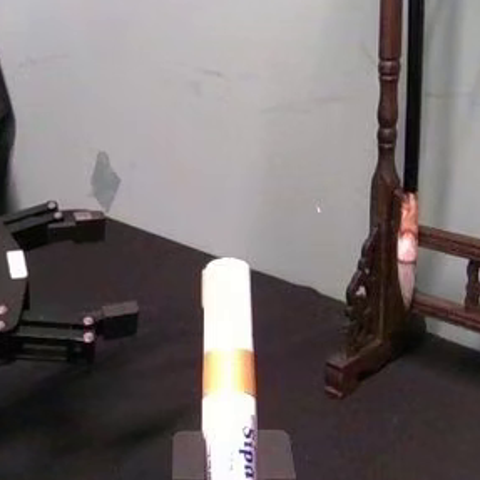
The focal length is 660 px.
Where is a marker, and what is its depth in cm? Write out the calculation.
Position in the image: (228, 407)
Opposite edges: (202, 421), (256, 420)
Apparent span = √((256 − 202)² + (421 − 420)²) = 54 px
Physical span ≈ 1.3 cm
Depth = focal length × physical span / apparent span = 660 × 1.3 / 54 = 15.9 cm
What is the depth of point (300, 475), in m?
0.366
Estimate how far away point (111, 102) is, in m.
0.737
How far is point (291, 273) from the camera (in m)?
0.589
